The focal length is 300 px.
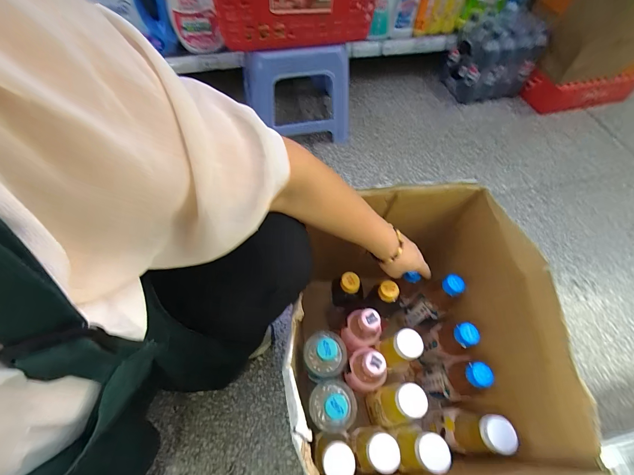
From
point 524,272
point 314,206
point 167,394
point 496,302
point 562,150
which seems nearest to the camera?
point 314,206

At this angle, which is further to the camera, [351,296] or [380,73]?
[380,73]

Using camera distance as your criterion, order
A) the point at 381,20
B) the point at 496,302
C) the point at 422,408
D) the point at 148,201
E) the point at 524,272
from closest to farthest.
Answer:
1. the point at 148,201
2. the point at 422,408
3. the point at 524,272
4. the point at 496,302
5. the point at 381,20

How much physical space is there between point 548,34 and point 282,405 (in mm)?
1490

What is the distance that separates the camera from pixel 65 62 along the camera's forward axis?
11.6cm

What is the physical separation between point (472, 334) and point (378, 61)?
3.683ft

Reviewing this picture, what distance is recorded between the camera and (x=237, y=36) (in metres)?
0.745

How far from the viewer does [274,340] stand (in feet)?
2.100

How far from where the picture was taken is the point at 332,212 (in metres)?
0.316

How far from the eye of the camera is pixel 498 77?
1060mm

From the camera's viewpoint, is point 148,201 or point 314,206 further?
point 314,206

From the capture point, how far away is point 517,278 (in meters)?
0.458

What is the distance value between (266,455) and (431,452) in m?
0.308

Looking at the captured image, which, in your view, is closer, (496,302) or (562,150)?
(496,302)

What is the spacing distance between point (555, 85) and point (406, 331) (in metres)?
1.199

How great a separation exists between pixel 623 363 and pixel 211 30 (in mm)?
1444

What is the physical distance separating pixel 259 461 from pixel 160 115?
596 mm

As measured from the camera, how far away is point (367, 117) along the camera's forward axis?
1.095 m

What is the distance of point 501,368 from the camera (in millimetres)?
472

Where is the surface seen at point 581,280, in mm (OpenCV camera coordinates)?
(667, 110, 753)

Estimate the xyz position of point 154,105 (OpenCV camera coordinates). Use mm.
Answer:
(-85, -70, 157)

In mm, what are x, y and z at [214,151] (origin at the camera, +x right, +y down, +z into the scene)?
(-66, -56, 193)

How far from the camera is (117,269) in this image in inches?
6.96
